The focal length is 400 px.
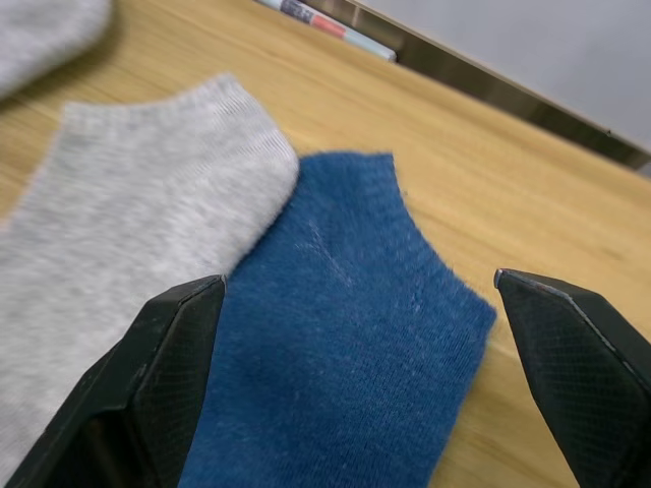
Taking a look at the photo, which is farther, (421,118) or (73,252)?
(421,118)

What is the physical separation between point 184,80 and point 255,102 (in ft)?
0.13

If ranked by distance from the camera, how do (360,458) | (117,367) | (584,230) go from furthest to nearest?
(584,230) → (360,458) → (117,367)

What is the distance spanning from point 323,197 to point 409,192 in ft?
0.13

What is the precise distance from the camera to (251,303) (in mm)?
136

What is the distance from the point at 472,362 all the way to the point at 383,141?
104mm

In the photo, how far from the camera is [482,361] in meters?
0.14

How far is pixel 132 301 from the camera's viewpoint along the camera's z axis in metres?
0.13

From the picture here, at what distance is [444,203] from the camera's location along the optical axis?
0.573 ft

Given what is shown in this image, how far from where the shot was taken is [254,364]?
0.413 feet

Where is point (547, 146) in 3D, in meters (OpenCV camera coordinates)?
(0.112, -0.050, 0.199)

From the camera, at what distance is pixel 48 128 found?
0.16 metres

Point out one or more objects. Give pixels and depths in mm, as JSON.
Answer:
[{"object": "blue sock", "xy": [341, 356], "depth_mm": 131}]

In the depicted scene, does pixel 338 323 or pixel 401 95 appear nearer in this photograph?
pixel 338 323

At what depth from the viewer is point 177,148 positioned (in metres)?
0.16

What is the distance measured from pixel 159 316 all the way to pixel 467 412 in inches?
4.19

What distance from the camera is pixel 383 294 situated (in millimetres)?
144

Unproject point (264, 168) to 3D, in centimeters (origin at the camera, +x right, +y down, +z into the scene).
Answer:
(-2.4, -3.0, 15.4)
